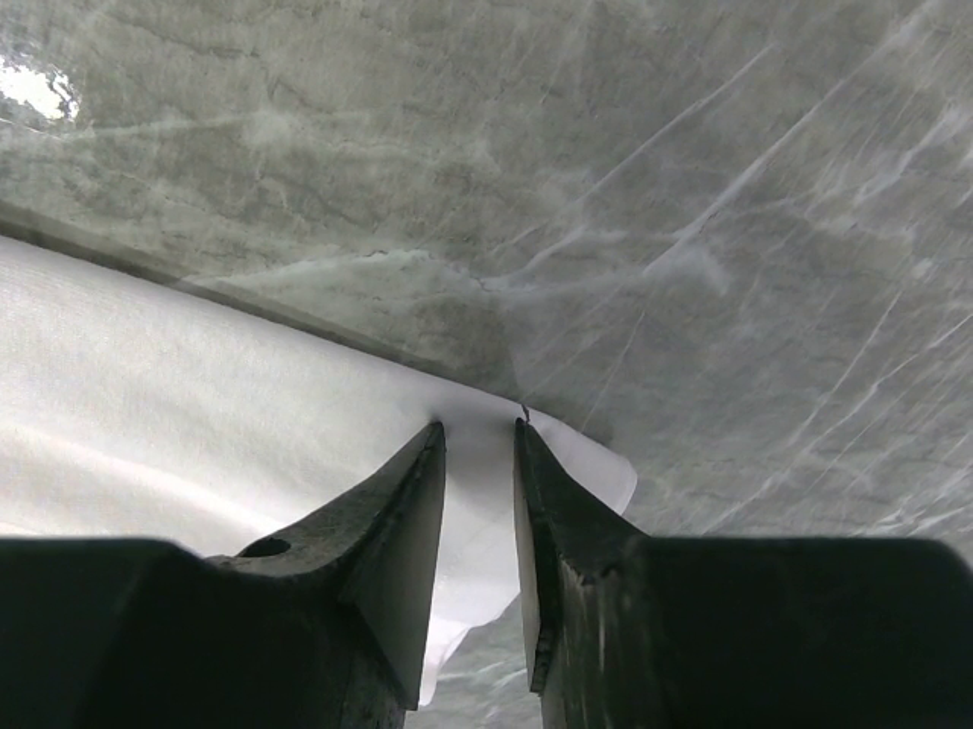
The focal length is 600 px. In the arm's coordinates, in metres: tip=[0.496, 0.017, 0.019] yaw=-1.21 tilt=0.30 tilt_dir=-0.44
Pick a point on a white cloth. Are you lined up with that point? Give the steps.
White cloth: at (167, 413)
Spot straight below the gripper: (475, 430)
Error right in the image ~ -0.066 m
Error up in the image ~ 0.022 m
Image right, in the arm's axes = (cos(yaw), sin(yaw)) = (cos(-1.21), sin(-1.21)) = (0.353, -0.936)
Image up, in the arm's axes = (-sin(yaw), cos(yaw)) = (0.936, 0.353)
Move = error right * image right + error up * image up = -0.066 * (0.353, -0.936) + 0.022 * (0.936, 0.353) = (-0.003, 0.070) m
Goal = tip + move = (0.496, 0.017) + (-0.003, 0.070) = (0.493, 0.087) m
Length of the move = sqrt((-0.003)**2 + 0.070**2) = 0.070 m
Lined up (within 0.02 m)? 0.070 >= 0.02, so no
